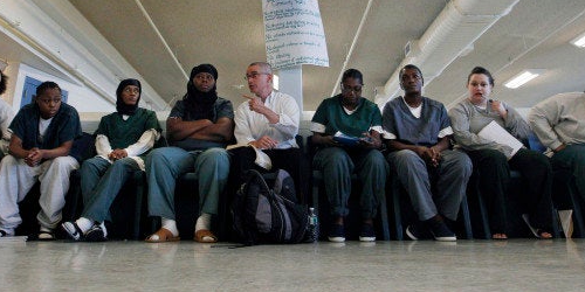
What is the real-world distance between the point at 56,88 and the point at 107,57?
5180 millimetres

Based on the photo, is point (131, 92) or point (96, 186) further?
point (131, 92)

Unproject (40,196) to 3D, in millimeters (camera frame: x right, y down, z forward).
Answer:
(-1551, 312, 2493)

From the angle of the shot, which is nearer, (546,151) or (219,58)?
(546,151)

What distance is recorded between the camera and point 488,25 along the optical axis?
5565mm

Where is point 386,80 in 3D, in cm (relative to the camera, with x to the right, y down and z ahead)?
(218, -154, 945)

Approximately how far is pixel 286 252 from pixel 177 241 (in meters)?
0.97

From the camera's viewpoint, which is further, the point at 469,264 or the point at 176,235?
the point at 176,235

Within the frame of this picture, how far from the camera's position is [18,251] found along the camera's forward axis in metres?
1.50

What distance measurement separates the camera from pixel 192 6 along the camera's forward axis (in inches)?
239

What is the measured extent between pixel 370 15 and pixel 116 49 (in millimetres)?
4741

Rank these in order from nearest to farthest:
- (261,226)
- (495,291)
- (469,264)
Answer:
(495,291), (469,264), (261,226)

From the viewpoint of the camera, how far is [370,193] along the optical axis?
7.75 ft

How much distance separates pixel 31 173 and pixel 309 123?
1850mm

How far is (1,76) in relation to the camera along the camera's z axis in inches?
122

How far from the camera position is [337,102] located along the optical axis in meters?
2.84

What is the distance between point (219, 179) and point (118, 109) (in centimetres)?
111

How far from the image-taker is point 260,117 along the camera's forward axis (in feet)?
8.96

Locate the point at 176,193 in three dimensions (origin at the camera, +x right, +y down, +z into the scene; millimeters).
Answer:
(-747, 303, 2612)

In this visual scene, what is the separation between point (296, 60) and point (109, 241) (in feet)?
5.42

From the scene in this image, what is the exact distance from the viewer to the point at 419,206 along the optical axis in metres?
2.34

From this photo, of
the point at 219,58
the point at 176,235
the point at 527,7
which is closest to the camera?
the point at 176,235

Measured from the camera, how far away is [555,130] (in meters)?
2.89
